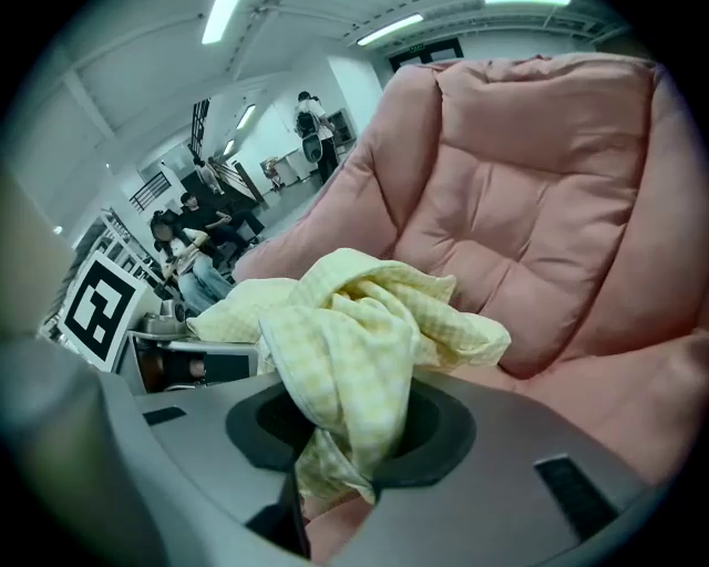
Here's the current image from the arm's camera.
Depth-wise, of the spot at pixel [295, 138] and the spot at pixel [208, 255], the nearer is the spot at pixel [208, 255].
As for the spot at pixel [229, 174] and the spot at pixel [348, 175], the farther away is the spot at pixel [229, 174].
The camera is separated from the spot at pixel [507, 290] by 185 mm.
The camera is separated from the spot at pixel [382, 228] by 350 mm.
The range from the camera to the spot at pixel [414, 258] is 315 mm.
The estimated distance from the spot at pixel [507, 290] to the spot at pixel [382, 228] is 257 mm.
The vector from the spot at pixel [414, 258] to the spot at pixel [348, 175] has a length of 224 mm.
